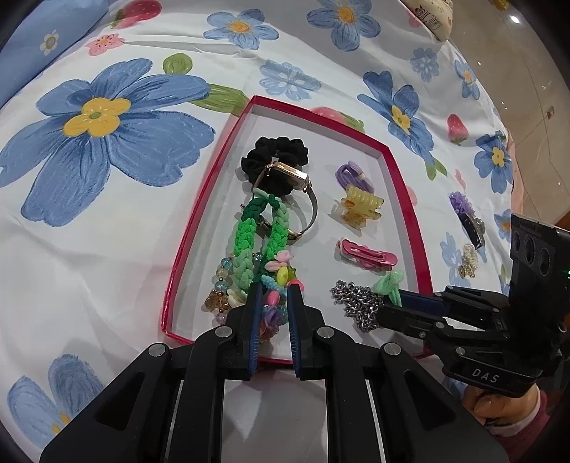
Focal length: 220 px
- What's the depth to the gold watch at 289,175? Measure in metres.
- about 0.180m
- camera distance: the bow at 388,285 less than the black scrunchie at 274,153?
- yes
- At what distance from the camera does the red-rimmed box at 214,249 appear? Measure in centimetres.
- about 15.2cm
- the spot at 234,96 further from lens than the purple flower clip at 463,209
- no
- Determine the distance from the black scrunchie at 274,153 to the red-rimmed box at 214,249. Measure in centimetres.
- about 11.7cm
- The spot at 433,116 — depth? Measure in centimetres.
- about 46.3cm
